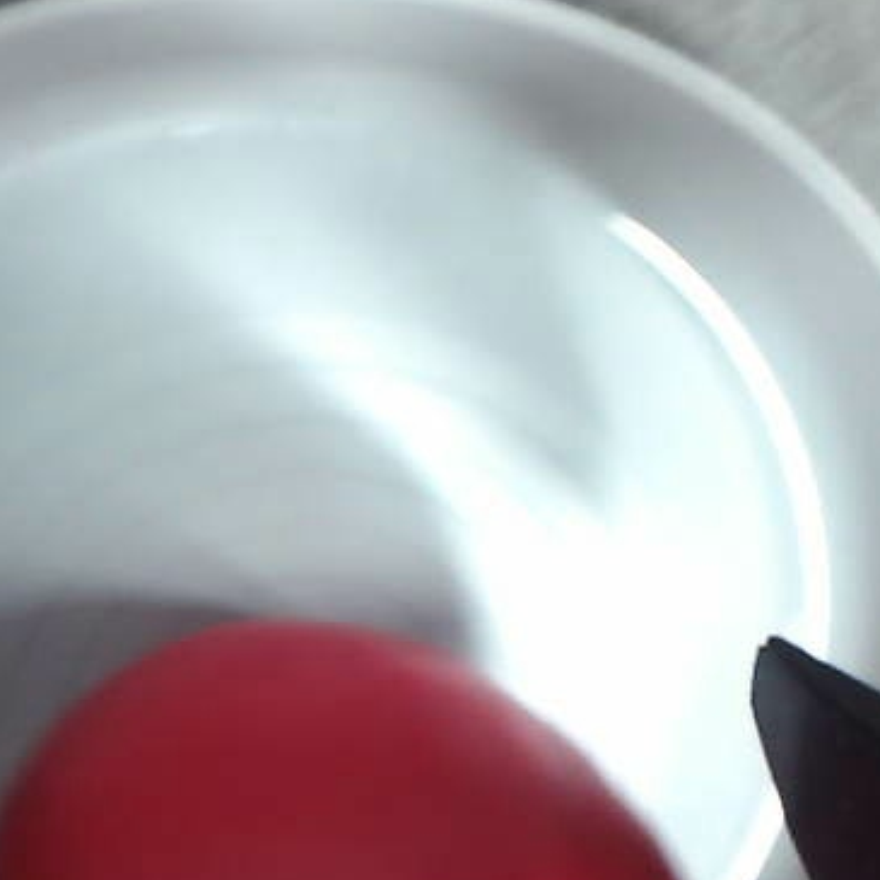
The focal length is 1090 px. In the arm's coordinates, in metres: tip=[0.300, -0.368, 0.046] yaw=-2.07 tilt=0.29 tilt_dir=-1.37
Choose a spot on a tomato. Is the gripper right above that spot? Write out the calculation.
Tomato: at (324, 820)
Where the gripper would land: (361, 674)
Gap right in the picture ≈ -0.009 m
Gap up in the picture ≈ -0.005 m
Picture right, in the arm's axes = (cos(yaw), sin(yaw)) = (cos(-2.07), sin(-2.07)) = (-0.479, -0.878)
Picture up, in the arm's axes = (-sin(yaw), cos(yaw)) = (0.878, -0.479)
Move = gap right · picture right + gap up · picture up = -0.009 · (-0.479, -0.878) + (-0.005) · (0.878, -0.479) = (0.000, 0.010) m
New position = tip + move = (0.300, -0.368) + (0.000, 0.010) = (0.300, -0.358) m
Distance to move = √(0.000² + 0.010²) = 0.010 m
Lined up (within 0.02 m)? 0.010 < 0.02, so yes
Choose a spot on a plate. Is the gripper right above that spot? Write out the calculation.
Plate: at (288, 314)
Where the gripper would land: (361, 674)
Gap right in the picture ≈ -0.006 m
Gap up in the picture ≈ 0.040 m
Picture right, in the arm's axes = (cos(yaw), sin(yaw)) = (cos(-2.07), sin(-2.07)) = (-0.479, -0.878)
Picture up, in the arm's axes = (-sin(yaw), cos(yaw)) = (0.878, -0.479)
Move = gap right · picture right + gap up · picture up = -0.006 · (-0.479, -0.878) + 0.040 · (0.878, -0.479) = (0.038, -0.014) m
New position = tip + move = (0.300, -0.368) + (0.038, -0.014) = (0.338, -0.382) m
Distance to move = √(0.038² + (-0.014)²) = 0.040 m
Lined up (within 0.02 m)? 0.040 ≥ 0.02, so no
